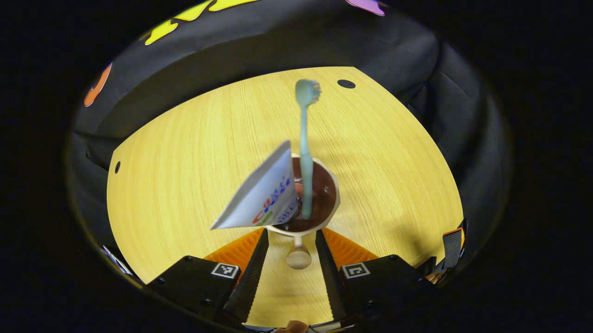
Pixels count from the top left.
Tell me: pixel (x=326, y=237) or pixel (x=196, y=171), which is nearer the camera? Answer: pixel (x=326, y=237)
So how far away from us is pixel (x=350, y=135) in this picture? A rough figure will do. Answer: 31 cm
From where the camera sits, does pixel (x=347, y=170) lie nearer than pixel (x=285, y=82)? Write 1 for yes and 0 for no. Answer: 1
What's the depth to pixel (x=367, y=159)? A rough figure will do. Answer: 29 cm
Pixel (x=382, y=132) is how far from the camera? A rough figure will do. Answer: 32 cm
